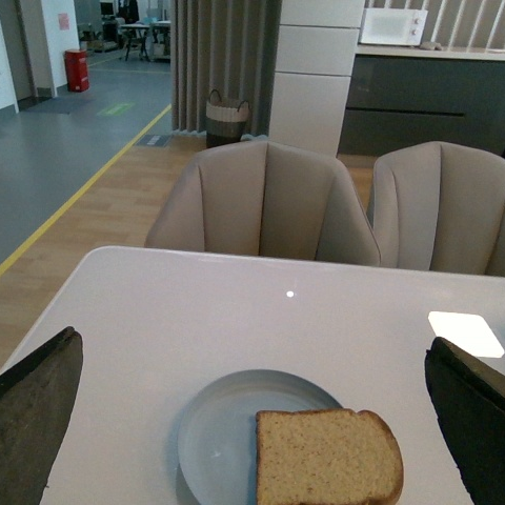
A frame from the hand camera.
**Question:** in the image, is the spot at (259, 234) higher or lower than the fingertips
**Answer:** Higher.

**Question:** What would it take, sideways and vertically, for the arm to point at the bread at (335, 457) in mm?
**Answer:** Right by 111 millimeters / down by 307 millimeters.

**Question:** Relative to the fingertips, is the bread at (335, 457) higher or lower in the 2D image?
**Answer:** Lower.

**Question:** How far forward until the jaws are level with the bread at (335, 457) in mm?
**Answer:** 181 millimeters.

